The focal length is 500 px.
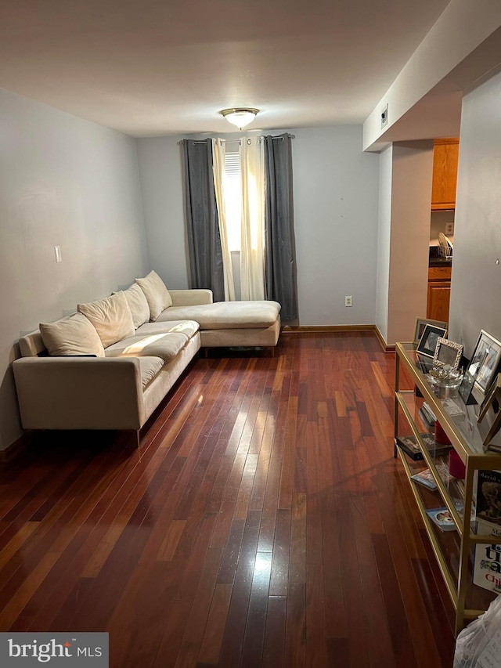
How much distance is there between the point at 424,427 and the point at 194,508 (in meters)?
1.26

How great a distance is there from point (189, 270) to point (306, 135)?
2.05 metres

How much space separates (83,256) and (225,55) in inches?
88.9

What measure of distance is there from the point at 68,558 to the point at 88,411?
1.19 metres

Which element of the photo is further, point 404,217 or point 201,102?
point 404,217

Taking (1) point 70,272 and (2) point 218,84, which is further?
(1) point 70,272

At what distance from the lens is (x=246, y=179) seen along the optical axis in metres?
5.75

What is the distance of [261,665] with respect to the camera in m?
1.70

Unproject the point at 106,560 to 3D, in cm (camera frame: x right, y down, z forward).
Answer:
(-65, 101, 225)

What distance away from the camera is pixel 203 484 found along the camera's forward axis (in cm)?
287

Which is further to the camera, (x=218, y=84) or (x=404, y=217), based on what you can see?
(x=404, y=217)

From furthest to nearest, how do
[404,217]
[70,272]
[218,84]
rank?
[404,217] > [70,272] > [218,84]

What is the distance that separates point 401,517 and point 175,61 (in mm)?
2666

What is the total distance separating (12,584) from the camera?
7.00 feet

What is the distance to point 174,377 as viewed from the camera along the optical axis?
13.7 feet

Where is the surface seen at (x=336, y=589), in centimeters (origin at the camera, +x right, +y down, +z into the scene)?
(34, 102, 203)

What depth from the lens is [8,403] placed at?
328cm

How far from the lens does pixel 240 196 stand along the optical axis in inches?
228

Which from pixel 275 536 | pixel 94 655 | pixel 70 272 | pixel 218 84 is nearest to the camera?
pixel 94 655

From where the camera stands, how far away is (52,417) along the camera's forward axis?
3348 millimetres

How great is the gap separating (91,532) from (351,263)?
4.35m

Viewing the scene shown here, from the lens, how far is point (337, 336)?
5910 millimetres

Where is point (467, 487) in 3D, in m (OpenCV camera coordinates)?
(0.70, 0.49, 1.62)
